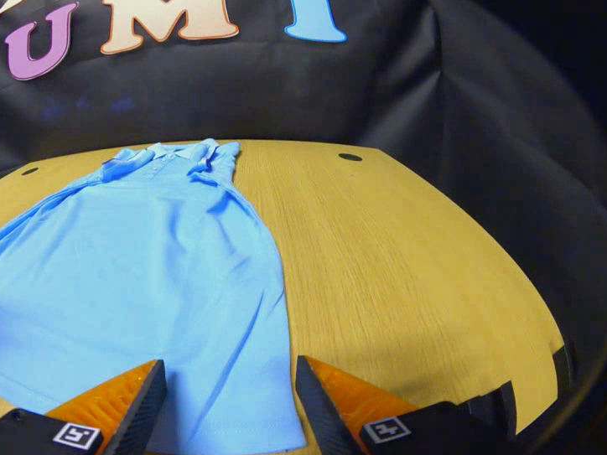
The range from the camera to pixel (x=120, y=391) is 78 millimeters.
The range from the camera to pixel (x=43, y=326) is 119 millimeters.
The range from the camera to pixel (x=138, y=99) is 525 millimeters.
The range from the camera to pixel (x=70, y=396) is 85 millimeters.
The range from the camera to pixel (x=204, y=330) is 164 millimeters.
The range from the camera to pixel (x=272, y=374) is 144 millimeters.
